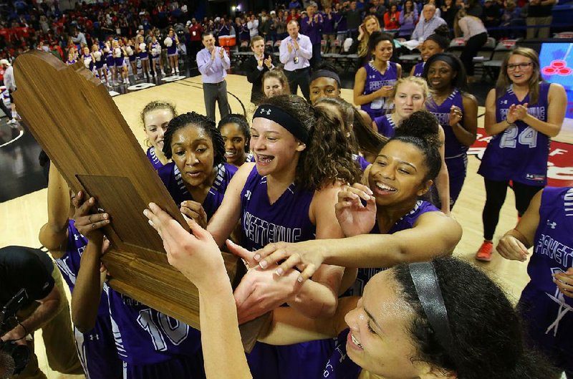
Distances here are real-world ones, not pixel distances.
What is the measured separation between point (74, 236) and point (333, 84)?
7.42 ft

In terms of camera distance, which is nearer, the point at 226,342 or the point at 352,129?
the point at 226,342

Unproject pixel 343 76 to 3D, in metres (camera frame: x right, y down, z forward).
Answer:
(1.60, -3.18, 10.99)

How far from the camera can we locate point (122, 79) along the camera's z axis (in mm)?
14008

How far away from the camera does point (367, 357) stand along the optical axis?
917mm

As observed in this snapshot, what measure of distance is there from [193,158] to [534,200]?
1533 millimetres

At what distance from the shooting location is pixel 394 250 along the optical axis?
4.19ft

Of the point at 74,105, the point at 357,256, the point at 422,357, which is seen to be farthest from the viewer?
the point at 357,256

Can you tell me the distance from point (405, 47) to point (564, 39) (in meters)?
3.81

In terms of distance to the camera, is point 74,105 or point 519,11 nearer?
point 74,105

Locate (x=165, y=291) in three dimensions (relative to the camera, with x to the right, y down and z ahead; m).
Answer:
(-0.30, 0.25, 0.97)

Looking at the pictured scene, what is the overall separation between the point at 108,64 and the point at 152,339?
14209mm

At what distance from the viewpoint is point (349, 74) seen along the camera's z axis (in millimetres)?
11188

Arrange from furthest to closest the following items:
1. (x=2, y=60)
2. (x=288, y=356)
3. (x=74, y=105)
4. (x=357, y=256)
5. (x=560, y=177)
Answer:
(x=2, y=60)
(x=560, y=177)
(x=288, y=356)
(x=357, y=256)
(x=74, y=105)

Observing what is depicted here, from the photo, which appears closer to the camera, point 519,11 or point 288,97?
point 288,97

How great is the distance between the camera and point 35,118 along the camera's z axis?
2.41 feet

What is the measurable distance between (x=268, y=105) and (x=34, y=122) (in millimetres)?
958

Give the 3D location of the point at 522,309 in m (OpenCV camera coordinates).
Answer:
(0.79, 0.40, 1.32)

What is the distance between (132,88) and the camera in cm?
1245

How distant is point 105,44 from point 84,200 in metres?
14.8

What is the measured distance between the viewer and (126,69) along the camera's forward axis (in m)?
13.5

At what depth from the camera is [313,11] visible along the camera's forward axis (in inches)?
409

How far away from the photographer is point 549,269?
5.10 ft
